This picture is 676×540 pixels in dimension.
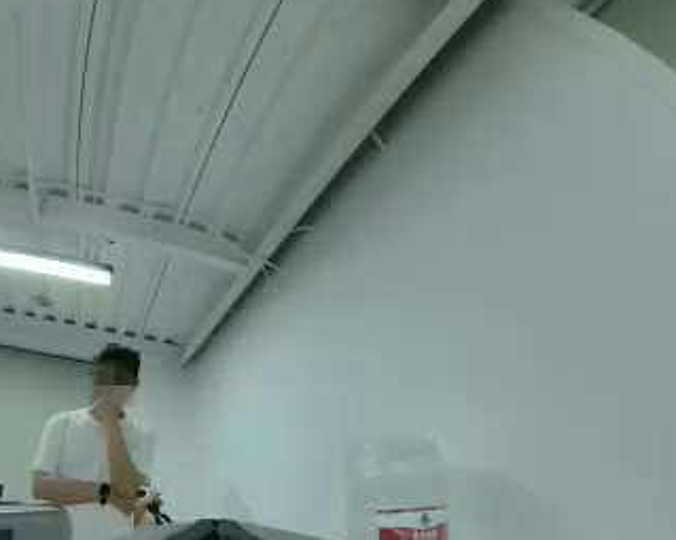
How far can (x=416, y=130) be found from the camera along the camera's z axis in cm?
156.0

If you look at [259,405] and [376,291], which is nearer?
[376,291]

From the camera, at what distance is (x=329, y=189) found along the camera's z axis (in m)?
2.056

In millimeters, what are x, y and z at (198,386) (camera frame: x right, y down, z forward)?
(-1469, 1228, 3051)

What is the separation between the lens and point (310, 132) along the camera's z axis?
179.4 cm

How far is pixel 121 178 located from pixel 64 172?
0.368 meters

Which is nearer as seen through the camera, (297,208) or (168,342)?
(297,208)

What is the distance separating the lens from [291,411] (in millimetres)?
1600

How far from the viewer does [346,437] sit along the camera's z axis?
4.059 ft

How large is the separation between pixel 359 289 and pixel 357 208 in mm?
459

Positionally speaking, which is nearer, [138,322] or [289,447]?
[289,447]

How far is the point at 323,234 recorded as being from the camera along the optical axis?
1.961 metres

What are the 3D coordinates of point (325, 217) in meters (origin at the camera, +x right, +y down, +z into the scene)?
(-0.069, -0.315, 1.996)

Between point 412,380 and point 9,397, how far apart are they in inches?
150.54

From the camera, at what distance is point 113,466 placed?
747 millimetres

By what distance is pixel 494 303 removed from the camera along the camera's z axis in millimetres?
1000

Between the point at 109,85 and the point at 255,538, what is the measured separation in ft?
6.278

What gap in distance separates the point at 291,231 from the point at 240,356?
1044 mm

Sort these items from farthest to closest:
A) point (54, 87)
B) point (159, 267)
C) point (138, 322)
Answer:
point (138, 322)
point (159, 267)
point (54, 87)

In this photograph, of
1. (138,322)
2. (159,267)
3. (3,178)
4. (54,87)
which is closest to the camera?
(54,87)

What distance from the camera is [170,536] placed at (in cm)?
6.6

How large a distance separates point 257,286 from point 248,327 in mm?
330

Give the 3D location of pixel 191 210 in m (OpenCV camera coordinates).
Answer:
(-0.933, -0.434, 2.024)
